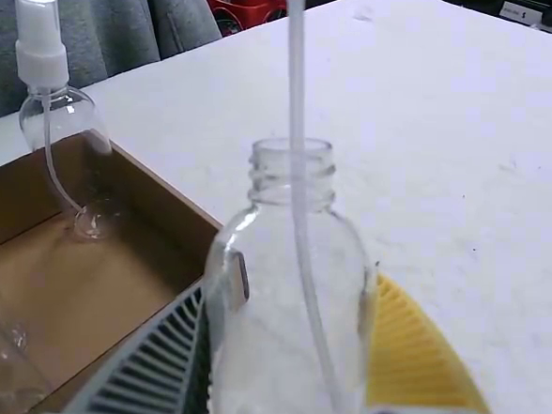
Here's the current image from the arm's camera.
How far apart are the spot at (513,238) and the spot at (359,150) in real space, point to point?

0.138m

I want to know how far the spot at (76,148) is from the camera.

0.282m

quick q: the spot at (464,308) under 0.14m from the cam?

no

I want to know how far the spot at (359,150) is from the camera.

0.364m

Please tell me the depth of the spot at (103,236) as seen from the camera.

0.302m

How far into the scene is the spot at (3,320), counting from the camera?

0.260m

Could you estimate how far the spot at (85,310) is from the camera?

0.260m

need distance the spot at (76,148) to the spot at (103,236)

0.063m

